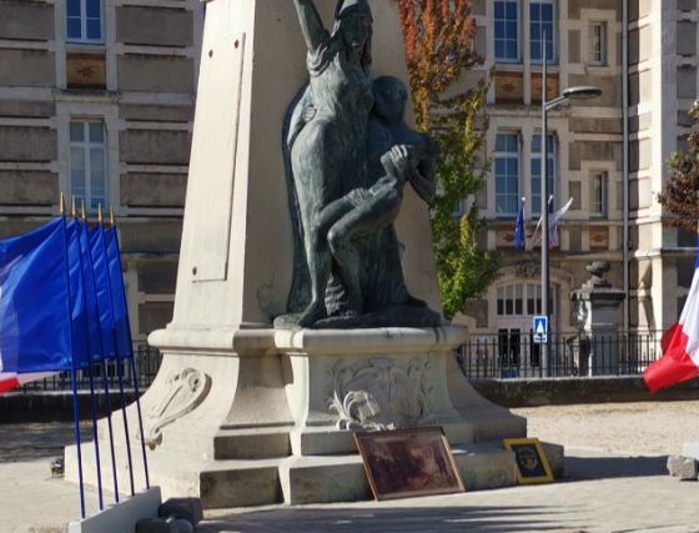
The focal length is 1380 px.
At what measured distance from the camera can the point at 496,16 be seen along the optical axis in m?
32.2

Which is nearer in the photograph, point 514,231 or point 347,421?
point 347,421

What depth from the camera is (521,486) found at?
423 inches

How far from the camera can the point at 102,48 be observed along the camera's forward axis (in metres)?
29.7

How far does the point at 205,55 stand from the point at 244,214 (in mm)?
1685

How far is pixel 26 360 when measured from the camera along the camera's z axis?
7712 millimetres

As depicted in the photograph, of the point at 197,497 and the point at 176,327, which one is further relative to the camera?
the point at 176,327

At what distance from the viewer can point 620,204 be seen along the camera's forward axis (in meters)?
32.9

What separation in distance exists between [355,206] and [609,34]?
24075 mm

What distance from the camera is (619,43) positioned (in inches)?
1290

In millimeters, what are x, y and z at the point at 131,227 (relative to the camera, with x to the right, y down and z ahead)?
(-4684, -841, 29798)

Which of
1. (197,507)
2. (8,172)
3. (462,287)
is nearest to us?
(197,507)

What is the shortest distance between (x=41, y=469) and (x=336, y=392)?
3.71m

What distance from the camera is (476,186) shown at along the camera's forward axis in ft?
83.1

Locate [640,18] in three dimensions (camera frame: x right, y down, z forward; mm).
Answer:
(6933, -5906, 32354)

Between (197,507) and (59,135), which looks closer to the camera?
(197,507)

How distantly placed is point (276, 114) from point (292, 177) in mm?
514

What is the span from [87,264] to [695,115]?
1666 centimetres

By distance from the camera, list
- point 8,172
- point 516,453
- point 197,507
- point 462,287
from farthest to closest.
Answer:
point 8,172
point 462,287
point 516,453
point 197,507

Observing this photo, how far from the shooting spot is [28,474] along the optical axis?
12.4 m

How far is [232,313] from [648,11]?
23.7m

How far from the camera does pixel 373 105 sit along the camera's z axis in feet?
34.5

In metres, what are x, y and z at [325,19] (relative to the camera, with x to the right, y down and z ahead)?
(-0.19, -1.96, 10.86)
